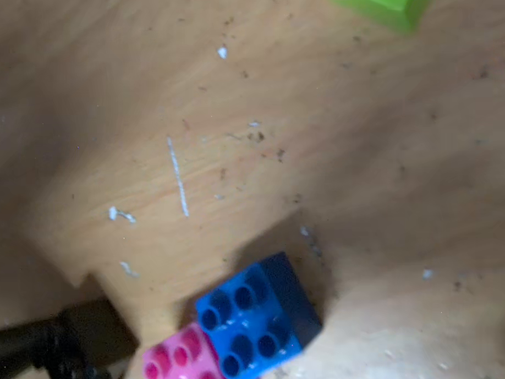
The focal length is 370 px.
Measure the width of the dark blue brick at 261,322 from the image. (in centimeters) 3.6
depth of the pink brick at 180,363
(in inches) 5.4
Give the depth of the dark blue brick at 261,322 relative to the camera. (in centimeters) 12.2
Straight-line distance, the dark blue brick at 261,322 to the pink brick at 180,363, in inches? 1.6
